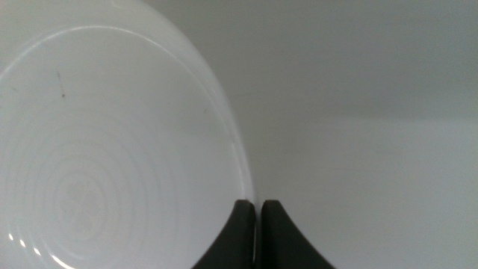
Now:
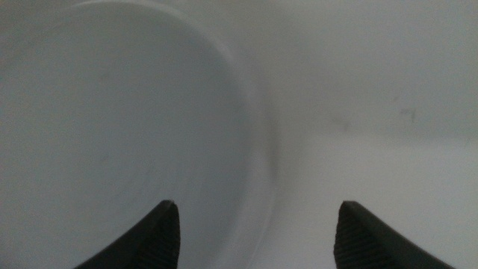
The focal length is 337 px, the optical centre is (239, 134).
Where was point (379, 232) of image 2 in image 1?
on the gripper
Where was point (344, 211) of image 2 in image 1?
on the gripper
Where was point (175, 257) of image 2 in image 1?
on the gripper
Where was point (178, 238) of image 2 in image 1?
on the gripper
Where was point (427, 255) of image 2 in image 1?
on the gripper
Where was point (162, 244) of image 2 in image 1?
on the gripper
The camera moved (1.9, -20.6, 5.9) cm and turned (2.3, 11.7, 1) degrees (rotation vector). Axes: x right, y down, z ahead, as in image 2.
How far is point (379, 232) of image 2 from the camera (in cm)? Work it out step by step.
Match in image 1: it moves with the camera, so can't triangulate
Estimated depth ≈ 9.1 cm
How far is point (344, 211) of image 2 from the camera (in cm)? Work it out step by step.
Match in image 1: it moves with the camera, so can't triangulate
Estimated depth ≈ 10.8 cm
